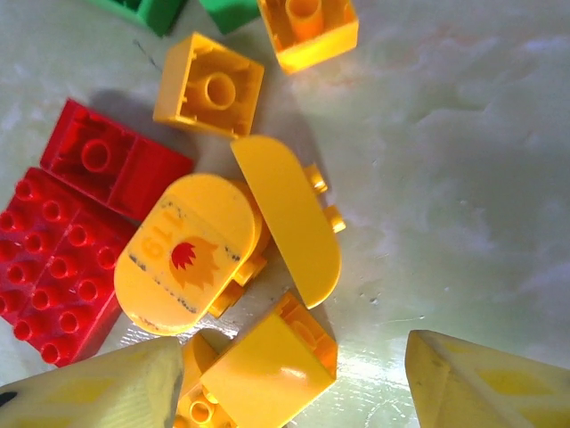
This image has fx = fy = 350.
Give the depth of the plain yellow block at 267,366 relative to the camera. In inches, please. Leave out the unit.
4.7
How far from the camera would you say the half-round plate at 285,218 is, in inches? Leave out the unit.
4.6
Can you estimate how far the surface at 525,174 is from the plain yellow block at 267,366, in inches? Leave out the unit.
4.8
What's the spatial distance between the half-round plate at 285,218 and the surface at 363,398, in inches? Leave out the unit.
3.4
